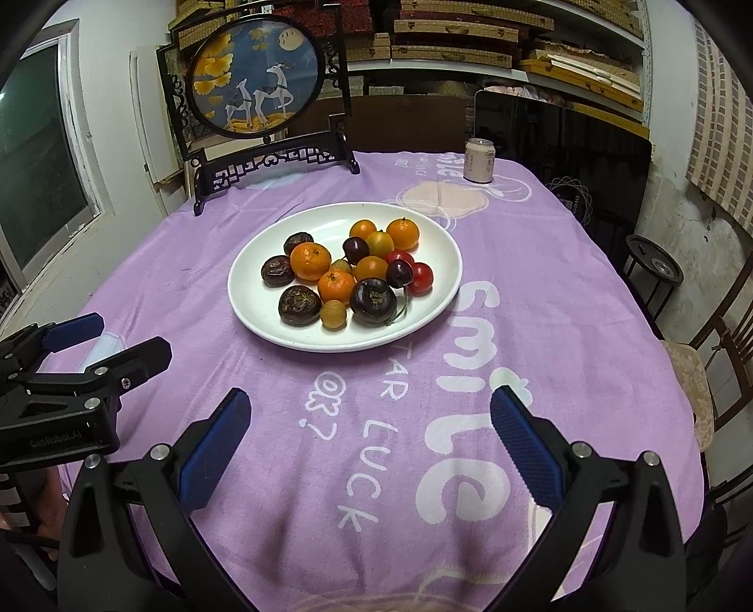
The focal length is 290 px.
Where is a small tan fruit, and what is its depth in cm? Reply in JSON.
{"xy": [334, 314], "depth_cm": 26.0}
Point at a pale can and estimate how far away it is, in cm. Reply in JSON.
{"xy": [478, 161], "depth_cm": 50.8}
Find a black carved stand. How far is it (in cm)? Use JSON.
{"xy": [256, 78], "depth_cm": 43.4}
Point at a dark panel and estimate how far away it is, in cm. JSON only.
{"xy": [559, 140], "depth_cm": 91.8}
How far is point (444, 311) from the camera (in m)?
0.29
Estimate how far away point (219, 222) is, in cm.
45.6
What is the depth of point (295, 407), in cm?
21.8
